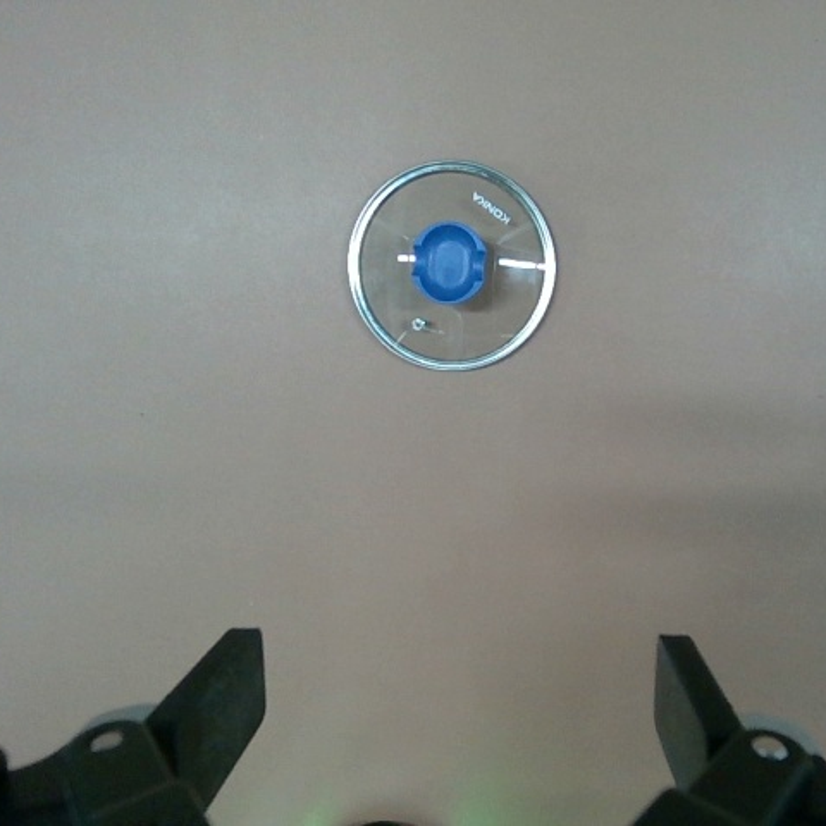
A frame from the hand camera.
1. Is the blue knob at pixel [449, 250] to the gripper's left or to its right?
left
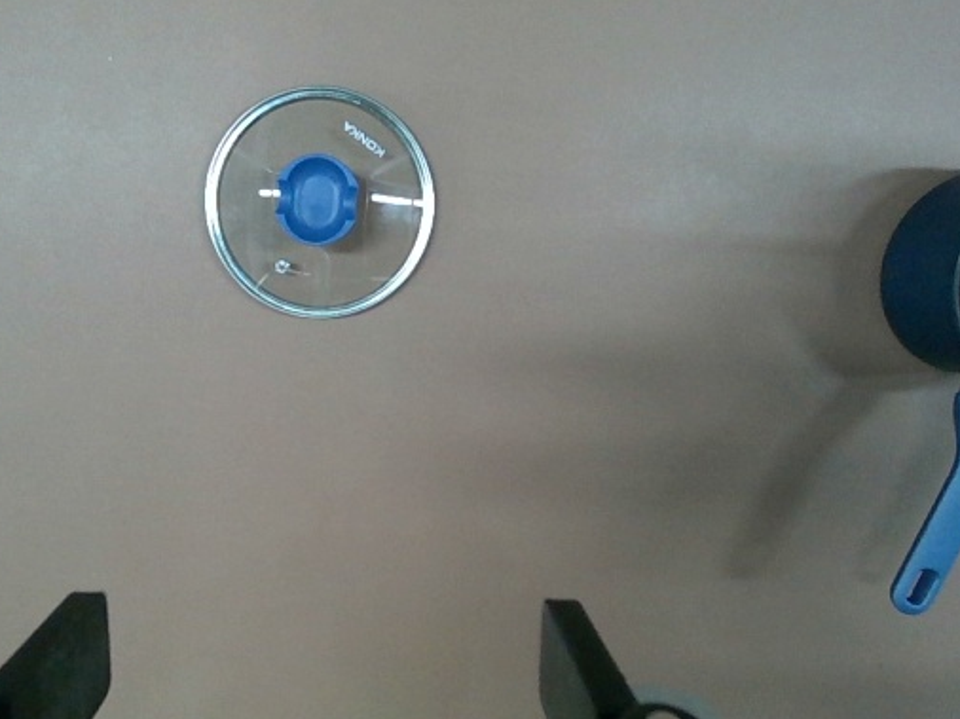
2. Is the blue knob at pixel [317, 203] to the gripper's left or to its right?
left
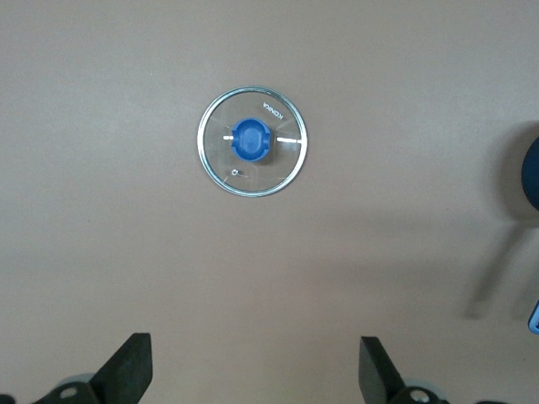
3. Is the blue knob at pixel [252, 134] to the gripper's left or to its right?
left
